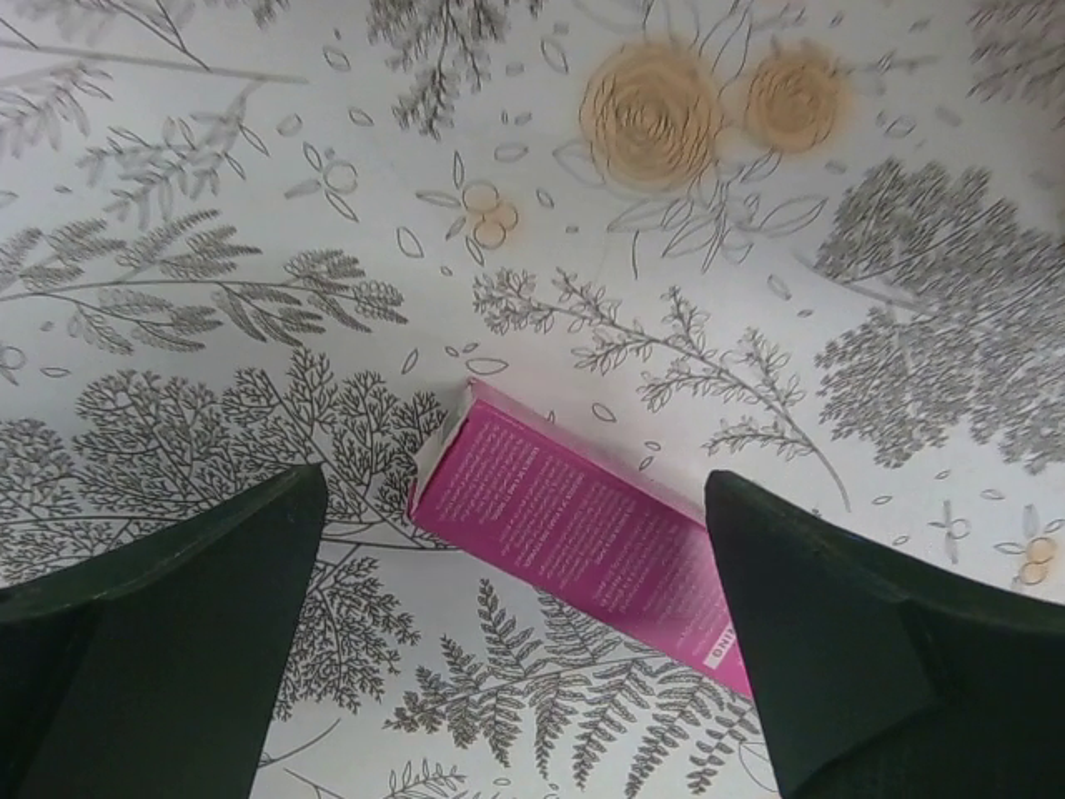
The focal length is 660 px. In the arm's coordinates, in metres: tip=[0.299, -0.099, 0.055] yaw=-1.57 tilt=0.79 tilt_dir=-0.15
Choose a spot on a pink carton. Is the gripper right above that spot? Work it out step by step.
Pink carton: at (511, 490)
Where the gripper would land: (513, 484)
Offset right in the image ≈ -0.001 m
Offset up in the image ≈ -0.001 m
Image right, in the arm's axes = (cos(yaw), sin(yaw)) = (cos(-1.57), sin(-1.57)) = (0.001, -1.000)
Image up, in the arm's axes = (-sin(yaw), cos(yaw)) = (1.000, 0.001)
Move = offset right × image right + offset up × image up = -0.001 × (0.001, -1.000) + (-0.001) × (1.000, 0.001) = (-0.001, 0.001) m
Target = tip + move = (0.299, -0.099) + (-0.001, 0.001) = (0.298, -0.098) m
Distance to move = √((-0.001)² + 0.001²) = 0.001 m
Lined up (within 0.02 m)? 0.001 < 0.02, so yes
